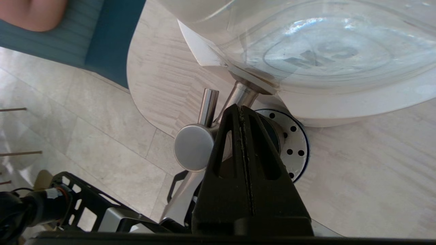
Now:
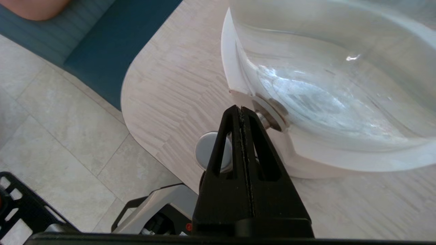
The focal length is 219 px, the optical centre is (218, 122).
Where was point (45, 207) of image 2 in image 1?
[101, 195]
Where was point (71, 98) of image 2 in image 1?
[105, 93]
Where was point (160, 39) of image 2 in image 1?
[149, 16]
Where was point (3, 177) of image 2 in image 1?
[63, 176]
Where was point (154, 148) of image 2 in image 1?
[169, 127]
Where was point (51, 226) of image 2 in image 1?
[108, 209]
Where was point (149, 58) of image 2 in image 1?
[143, 39]
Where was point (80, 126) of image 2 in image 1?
[119, 117]
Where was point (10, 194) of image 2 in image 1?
[72, 189]
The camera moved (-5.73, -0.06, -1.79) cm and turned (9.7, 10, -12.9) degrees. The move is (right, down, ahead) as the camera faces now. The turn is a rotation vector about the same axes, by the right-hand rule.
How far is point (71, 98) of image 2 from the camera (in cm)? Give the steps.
Same point in image 1: (105, 93)
Lens distortion: small
Without the rotation = (105, 93) rotated by (-9.7, -10, 12.9) degrees = (61, 98)
Parallax in x = 61 - 71 = -10 px
Pixels from centre = 61 - 218 = -157 px
Depth = (focal length * move right - pixels from centre * move ahead) / parallax = (219 * (-5.73) - (-157) * (-1.79)) / (-10) = (-1254.87 - 281.03) / (-10) = -1535.9 / (-10) = 153.6 cm
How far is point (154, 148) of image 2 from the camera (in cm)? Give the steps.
Same point in image 1: (169, 127)
Lens distortion: small
Without the rotation = (169, 127) rotated by (-9.7, -10, 12.9) degrees = (122, 149)
Parallax in x = 122 - 154 = -32 px
Pixels from centre = 122 - 218 = -96 px
Depth = (focal length * move right - pixels from centre * move ahead) / parallax = (219 * (-5.73) - (-96) * (-1.79)) / (-32) = (-1254.87 - 171.84) / (-32) = -1426.71 / (-32) = 44.6 cm
